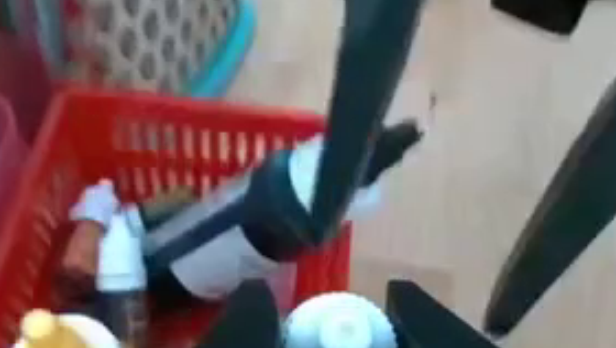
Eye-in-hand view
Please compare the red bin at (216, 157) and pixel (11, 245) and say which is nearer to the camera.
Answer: pixel (11, 245)
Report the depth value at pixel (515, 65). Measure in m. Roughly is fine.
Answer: 0.37 m
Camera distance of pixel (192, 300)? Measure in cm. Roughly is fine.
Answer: 25 cm
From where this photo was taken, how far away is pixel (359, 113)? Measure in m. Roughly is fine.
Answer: 0.13 m
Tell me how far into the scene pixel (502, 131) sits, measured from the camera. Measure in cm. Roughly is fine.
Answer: 34 cm
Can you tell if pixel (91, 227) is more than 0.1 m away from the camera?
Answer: yes
